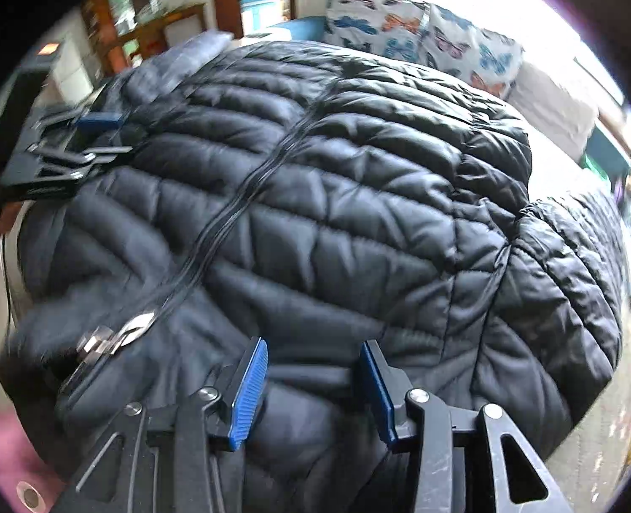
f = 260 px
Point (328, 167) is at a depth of 15.5 cm.
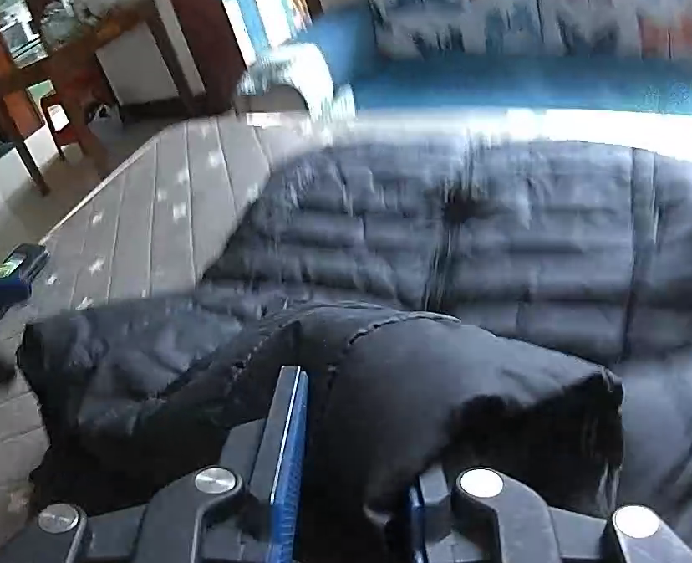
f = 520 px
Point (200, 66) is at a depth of 243.5 cm.
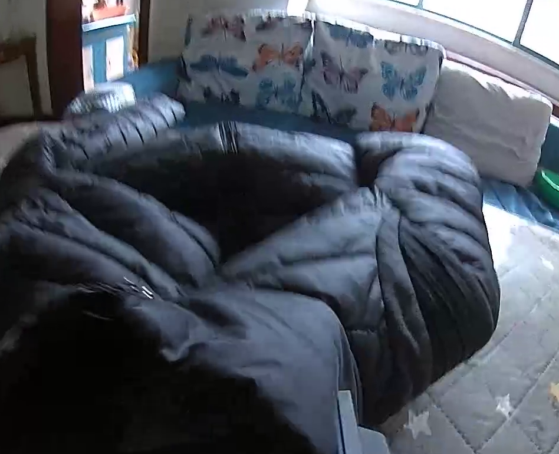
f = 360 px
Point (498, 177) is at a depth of 141.0 cm.
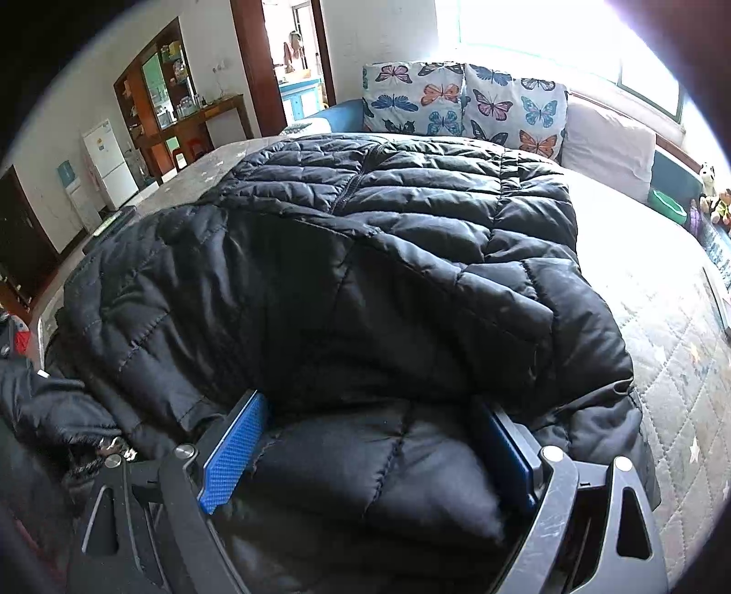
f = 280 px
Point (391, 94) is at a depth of 119.9 cm.
